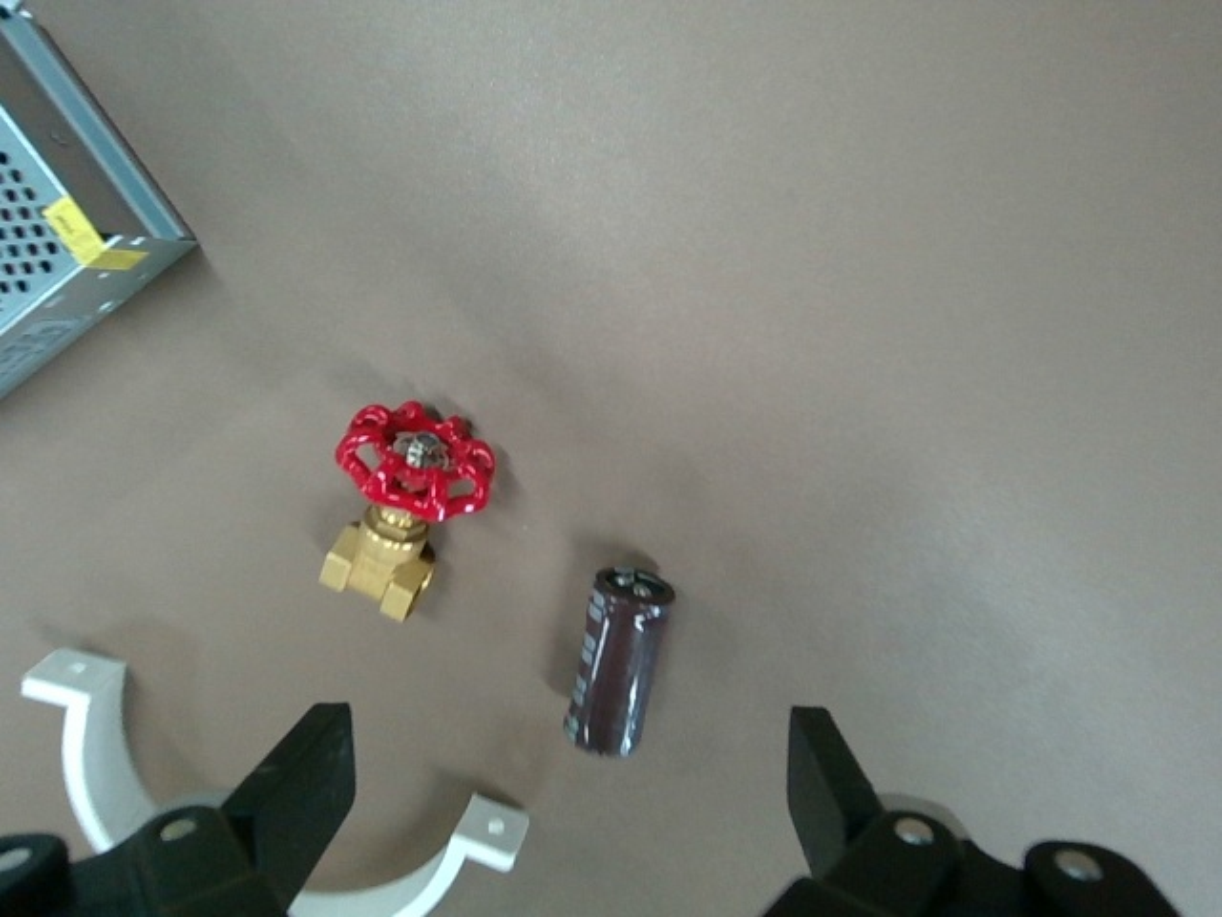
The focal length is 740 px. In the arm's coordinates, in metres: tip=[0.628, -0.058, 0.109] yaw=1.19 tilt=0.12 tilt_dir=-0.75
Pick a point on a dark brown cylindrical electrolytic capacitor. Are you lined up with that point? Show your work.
Dark brown cylindrical electrolytic capacitor: pixel (631, 600)
Where the gripper would land: (599, 590)
Offset right in the image ≈ 0.011 m
Offset up in the image ≈ -0.002 m
Image right, in the arm's axes = (cos(yaw), sin(yaw)) = (cos(1.19), sin(1.19)) = (0.372, 0.928)
Image up, in the arm's axes = (-sin(yaw), cos(yaw)) = (-0.928, 0.372)
Move = offset right × image right + offset up × image up = 0.011 × (0.372, 0.928) + (-0.002) × (-0.928, 0.372) = (0.006, 0.009) m
Target = tip + move = (0.628, -0.058) + (0.006, 0.009) = (0.634, -0.049) m
Length of the move = √(0.006² + 0.009²) = 0.011 m
Lined up (within 0.02 m)? 0.011 < 0.02, so yes
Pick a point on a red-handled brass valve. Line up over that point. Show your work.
Red-handled brass valve: pixel (422, 472)
Where the gripper would land: (599, 590)
Offset right in the image ≈ -0.053 m
Offset up in the image ≈ 0.047 m
Image right, in the arm's axes = (cos(yaw), sin(yaw)) = (cos(1.19), sin(1.19)) = (0.372, 0.928)
Image up, in the arm's axes = (-sin(yaw), cos(yaw)) = (-0.928, 0.372)
Move = offset right × image right + offset up × image up = -0.053 × (0.372, 0.928) + 0.047 × (-0.928, 0.372) = (-0.063, -0.032) m
Target = tip + move = (0.628, -0.058) + (-0.063, -0.032) = (0.565, -0.090) m
Length of the move = √((-0.063)² + (-0.032)²) = 0.071 m
Lined up already (within 0.02 m)? 0.071 ≥ 0.02, so no
